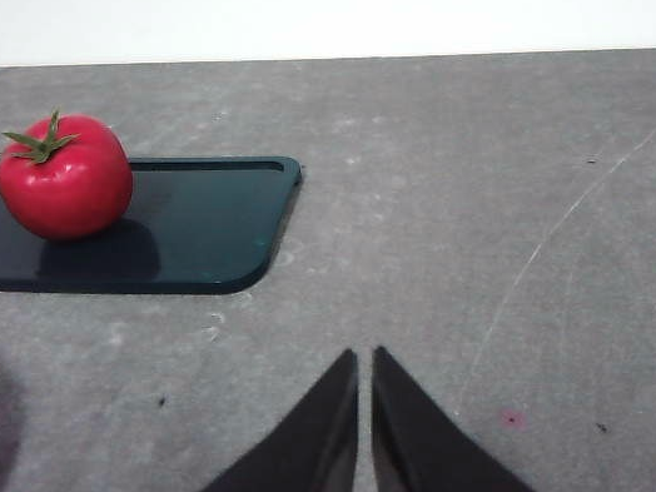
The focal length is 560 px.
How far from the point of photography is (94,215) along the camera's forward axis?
14.54 inches

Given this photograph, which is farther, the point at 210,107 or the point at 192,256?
the point at 210,107

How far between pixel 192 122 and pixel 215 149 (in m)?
0.076

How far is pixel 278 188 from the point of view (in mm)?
422

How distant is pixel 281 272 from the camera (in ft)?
1.138

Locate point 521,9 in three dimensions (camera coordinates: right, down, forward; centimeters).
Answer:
(22.3, -27.4, 63.7)

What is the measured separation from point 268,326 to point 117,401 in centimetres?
8.0

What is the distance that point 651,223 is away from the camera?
355 mm

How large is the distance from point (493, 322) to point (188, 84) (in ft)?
1.604

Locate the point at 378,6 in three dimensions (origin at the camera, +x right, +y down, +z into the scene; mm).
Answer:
(59, -281, 655)

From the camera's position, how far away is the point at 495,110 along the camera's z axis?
0.526 meters

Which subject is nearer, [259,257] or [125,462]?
[125,462]

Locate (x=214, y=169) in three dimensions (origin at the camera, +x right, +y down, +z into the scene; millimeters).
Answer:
(-91, -62, 461)

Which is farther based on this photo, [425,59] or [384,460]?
[425,59]

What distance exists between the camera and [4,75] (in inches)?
28.66

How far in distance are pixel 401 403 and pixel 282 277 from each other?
252 millimetres

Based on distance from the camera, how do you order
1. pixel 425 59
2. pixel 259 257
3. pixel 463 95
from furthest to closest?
pixel 425 59 → pixel 463 95 → pixel 259 257

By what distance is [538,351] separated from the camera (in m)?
0.275

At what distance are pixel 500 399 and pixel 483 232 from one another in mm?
137

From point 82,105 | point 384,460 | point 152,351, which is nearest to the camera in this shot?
point 384,460

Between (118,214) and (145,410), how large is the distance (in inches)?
6.37

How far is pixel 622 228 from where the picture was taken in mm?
353

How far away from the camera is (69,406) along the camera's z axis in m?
0.275
